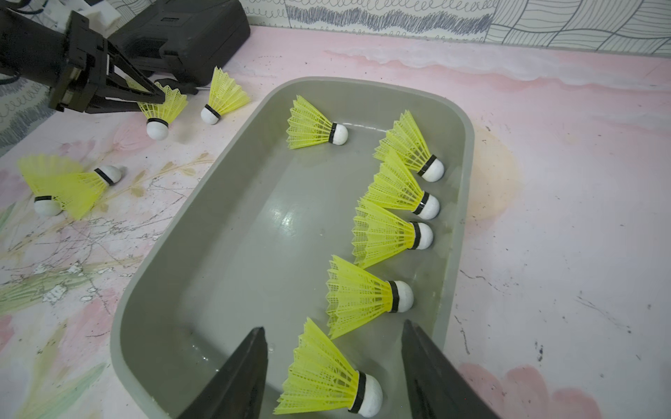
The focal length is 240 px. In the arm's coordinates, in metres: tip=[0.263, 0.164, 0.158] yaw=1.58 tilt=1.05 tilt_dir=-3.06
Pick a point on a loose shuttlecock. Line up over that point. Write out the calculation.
Loose shuttlecock: at (327, 380)
Where the gripper would land: (350, 355)
Gap right in the picture ≈ -0.015 m
Gap up in the picture ≈ -0.016 m
Picture right, in the arm's axes = (cos(yaw), sin(yaw)) = (cos(1.58), sin(1.58)) = (-0.009, 1.000)
Picture up, in the arm's axes = (-sin(yaw), cos(yaw)) = (-1.000, -0.009)
Move = gap right × picture right + gap up × picture up = -0.015 × (-0.009, 1.000) + (-0.016) × (-1.000, -0.009) = (0.016, -0.015) m
Goal = tip + move = (0.263, 0.164) + (0.016, -0.015) = (0.279, 0.149) m
Length of the move = √(0.016² + (-0.015)²) = 0.022 m
Lined up already (within 0.02 m)? 0.022 ≥ 0.02, so no
